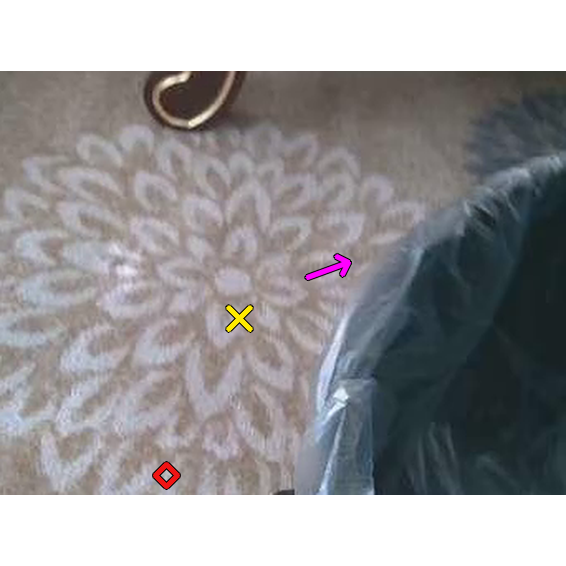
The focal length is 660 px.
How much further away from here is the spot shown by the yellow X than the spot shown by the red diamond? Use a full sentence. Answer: Relative to the spot shown by the red diamond, the spot shown by the yellow X is further back by 3.9 inches.
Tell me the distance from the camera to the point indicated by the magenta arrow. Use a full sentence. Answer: The distance from the camera to the point indicated by the magenta arrow is 23.5 inches.
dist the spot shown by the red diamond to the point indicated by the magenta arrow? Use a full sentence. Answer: Taking depth into account, the spot shown by the red diamond and the point indicated by the magenta arrow are 10.3 inches apart.
